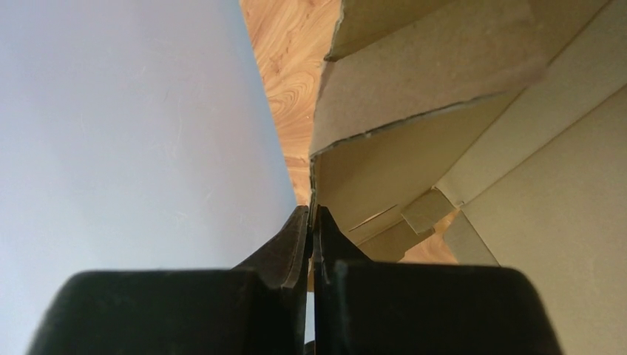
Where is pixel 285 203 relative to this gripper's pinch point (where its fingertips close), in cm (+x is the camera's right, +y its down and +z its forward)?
(-5.1, 4.8, 59.9)

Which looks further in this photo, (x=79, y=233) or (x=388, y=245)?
(x=79, y=233)

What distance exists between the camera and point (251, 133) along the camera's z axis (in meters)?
0.709

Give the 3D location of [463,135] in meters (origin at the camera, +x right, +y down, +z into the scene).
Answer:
(0.102, -0.027, 0.210)

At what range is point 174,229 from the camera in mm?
664

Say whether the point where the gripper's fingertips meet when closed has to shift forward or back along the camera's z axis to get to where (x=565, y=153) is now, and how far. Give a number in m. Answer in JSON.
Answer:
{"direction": "forward", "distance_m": 0.031}

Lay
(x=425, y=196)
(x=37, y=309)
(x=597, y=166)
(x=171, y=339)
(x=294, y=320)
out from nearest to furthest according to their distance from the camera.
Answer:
(x=171, y=339) < (x=294, y=320) < (x=597, y=166) < (x=425, y=196) < (x=37, y=309)

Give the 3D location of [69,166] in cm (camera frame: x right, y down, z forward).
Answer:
(-45.3, -1.8, 59.0)

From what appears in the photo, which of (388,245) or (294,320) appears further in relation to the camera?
(388,245)

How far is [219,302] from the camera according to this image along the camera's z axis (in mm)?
32

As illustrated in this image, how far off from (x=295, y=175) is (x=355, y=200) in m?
0.458

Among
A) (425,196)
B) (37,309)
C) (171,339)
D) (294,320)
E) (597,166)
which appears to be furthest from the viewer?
(37,309)

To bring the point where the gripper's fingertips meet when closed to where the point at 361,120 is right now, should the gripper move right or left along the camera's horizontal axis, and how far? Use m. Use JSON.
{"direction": "right", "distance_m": 0.021}

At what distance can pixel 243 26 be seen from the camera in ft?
2.254

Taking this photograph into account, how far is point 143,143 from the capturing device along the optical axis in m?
0.633

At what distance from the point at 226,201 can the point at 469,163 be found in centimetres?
55.4

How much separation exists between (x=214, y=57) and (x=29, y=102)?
342mm

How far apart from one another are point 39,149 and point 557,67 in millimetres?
746

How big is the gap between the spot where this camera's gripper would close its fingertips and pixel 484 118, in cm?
14.0

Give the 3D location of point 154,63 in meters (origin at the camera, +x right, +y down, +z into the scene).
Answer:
(-0.313, -0.226, 0.632)

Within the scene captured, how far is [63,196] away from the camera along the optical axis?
1.936 feet

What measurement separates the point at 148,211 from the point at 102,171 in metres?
0.113

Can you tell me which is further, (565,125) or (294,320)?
(565,125)

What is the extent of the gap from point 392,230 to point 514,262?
9.6 cm

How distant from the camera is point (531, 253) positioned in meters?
0.220

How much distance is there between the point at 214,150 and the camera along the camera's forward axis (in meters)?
0.683

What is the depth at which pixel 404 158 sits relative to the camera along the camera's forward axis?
0.609ft
